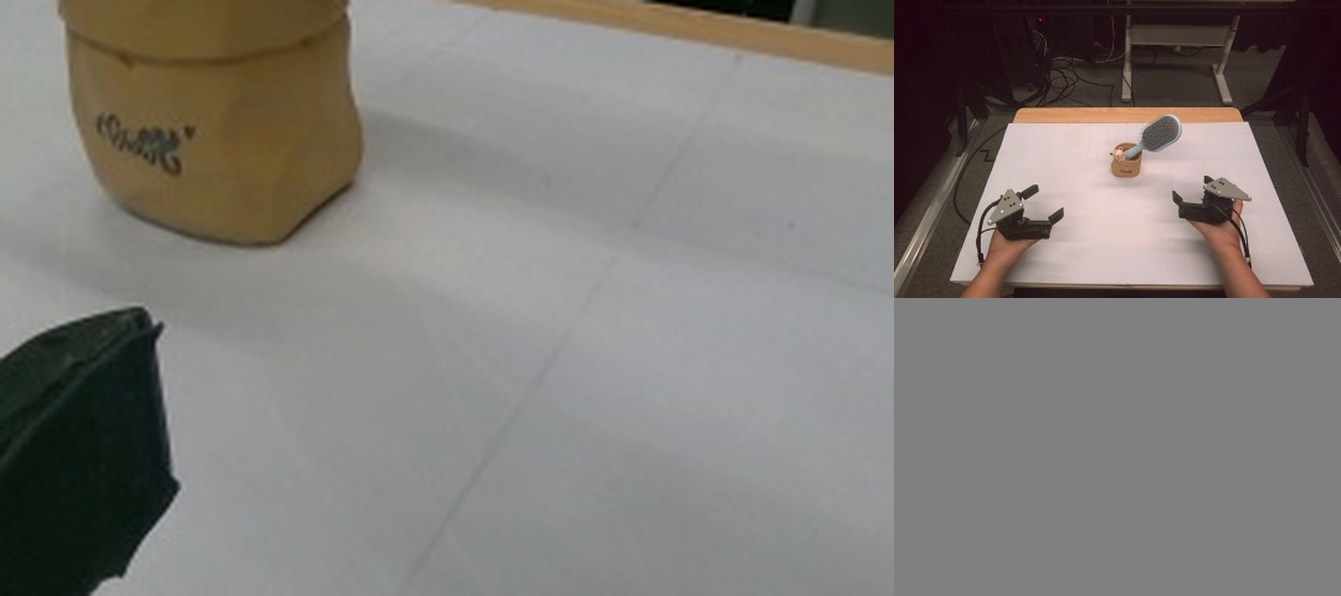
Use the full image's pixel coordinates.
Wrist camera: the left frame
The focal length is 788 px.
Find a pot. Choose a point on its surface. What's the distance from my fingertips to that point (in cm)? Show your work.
Where the fingertips would meet: pixel (545, 375), depth ≈ 11.2 cm
Pot: pixel (207, 71), depth ≈ 19.8 cm
Forward = object depth - fingertip depth = 19.8 - 11.2 = 8.6 cm
Right of the fingertips ≈ -7.8 cm
Down from the fingertips ≈ -7.1 cm
Straight-line distance = √(forward² + right² + down²) = √(8.6² + (-7.8)² + (-7.1)²) = 13.6 cm
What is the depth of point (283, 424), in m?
0.18
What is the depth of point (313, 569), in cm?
15.3
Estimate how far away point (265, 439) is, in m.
0.18
